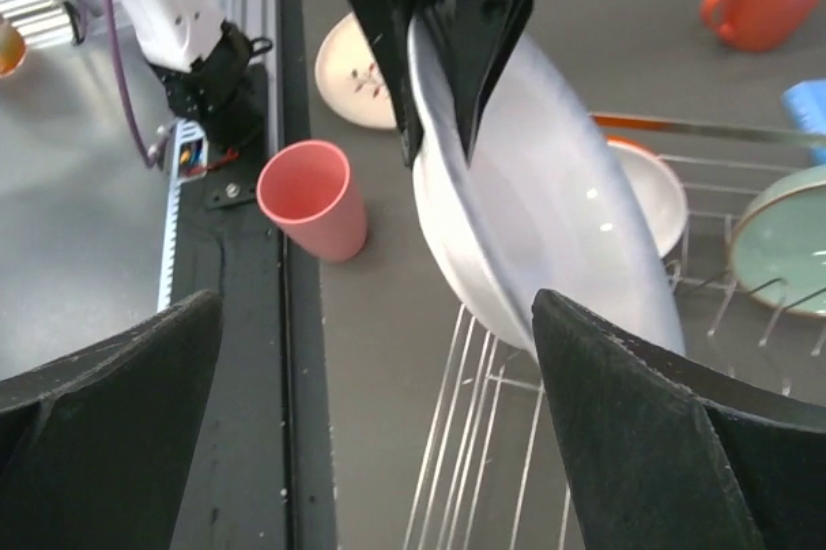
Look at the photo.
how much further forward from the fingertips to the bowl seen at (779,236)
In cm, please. Something like 14.1 cm.
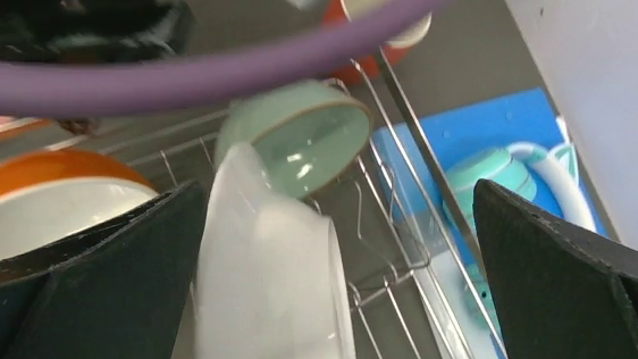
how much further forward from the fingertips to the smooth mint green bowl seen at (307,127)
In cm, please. Something like 13.4 cm.
